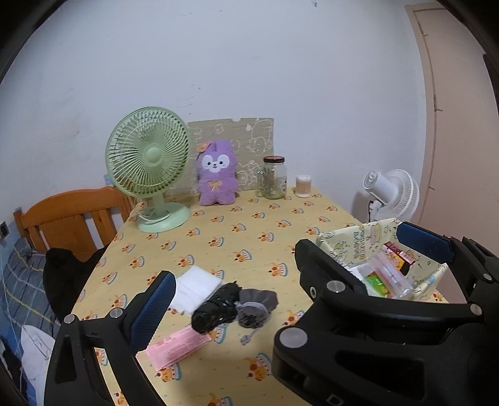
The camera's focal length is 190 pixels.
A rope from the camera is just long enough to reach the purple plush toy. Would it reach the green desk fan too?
Yes.
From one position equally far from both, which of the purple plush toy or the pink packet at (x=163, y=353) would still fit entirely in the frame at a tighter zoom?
The pink packet.
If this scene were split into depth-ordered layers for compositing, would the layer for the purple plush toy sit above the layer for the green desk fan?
No.
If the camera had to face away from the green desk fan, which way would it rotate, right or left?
Right.
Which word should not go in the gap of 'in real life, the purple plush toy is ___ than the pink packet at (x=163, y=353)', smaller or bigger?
Smaller.
